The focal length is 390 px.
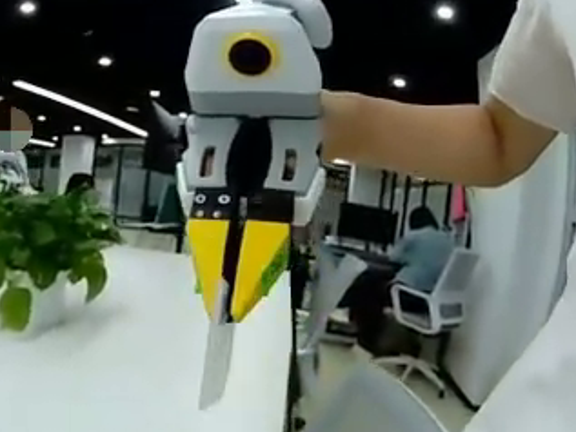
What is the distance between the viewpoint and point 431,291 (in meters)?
2.391

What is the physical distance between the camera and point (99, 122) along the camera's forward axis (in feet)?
16.721

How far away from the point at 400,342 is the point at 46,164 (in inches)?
202.86

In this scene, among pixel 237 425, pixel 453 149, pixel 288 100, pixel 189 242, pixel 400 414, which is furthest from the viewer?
pixel 237 425

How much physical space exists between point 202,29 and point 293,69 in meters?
0.051

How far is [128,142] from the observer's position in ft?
17.211

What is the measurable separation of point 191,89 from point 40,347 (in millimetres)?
587

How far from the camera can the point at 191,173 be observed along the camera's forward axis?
195 mm

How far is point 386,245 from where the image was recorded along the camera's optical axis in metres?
3.680

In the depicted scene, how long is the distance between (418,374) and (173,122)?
98.90 inches

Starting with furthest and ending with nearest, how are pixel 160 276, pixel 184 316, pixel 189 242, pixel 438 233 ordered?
pixel 438 233 → pixel 160 276 → pixel 184 316 → pixel 189 242

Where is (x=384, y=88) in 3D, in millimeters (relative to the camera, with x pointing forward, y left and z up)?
(4556, -1268, 1615)

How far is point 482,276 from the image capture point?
99.24 inches

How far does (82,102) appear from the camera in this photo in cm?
468.8

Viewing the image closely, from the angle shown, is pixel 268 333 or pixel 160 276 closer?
pixel 268 333

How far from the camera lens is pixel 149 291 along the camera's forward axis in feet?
3.489

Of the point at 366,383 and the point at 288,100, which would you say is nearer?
the point at 288,100

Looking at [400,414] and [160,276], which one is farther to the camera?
[160,276]

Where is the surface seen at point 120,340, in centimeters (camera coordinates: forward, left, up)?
(66.3, 32.1, -23.9)

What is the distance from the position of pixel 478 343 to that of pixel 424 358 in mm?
559

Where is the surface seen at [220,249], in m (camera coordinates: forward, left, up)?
(0.165, 0.029, -0.015)

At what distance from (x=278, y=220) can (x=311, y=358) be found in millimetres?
1330

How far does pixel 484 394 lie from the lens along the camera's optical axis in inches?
84.47
